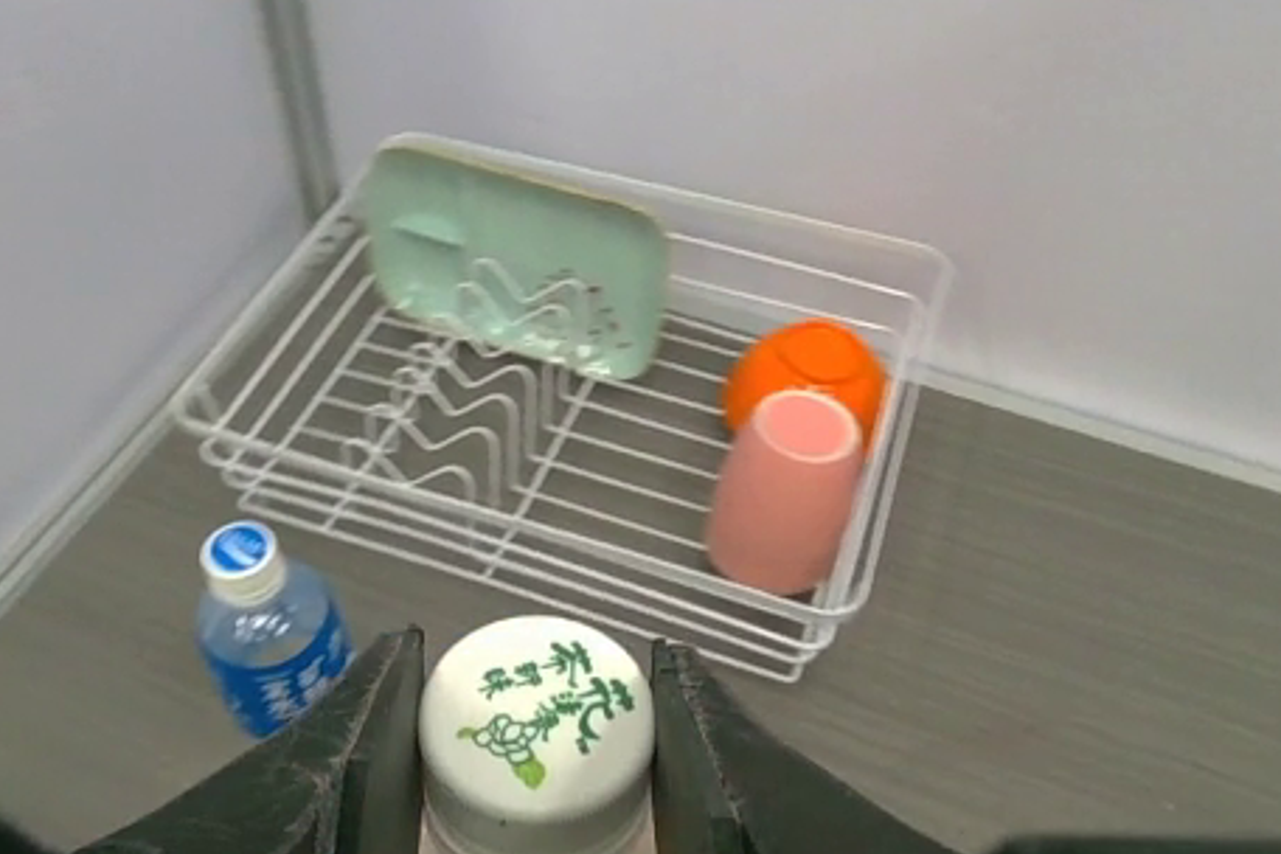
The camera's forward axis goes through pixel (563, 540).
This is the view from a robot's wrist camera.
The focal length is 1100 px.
**Please provide the camera-relative position of the blue-label bottle as an (x, y, z) triple in millimetres, using the convention x forward, y right, z down.**
[469, -126, 37]

**Output the position of the pink cup relative to the camera: x, y, z in millimetres, axes x forward, y right, z down.**
[599, 119, -26]

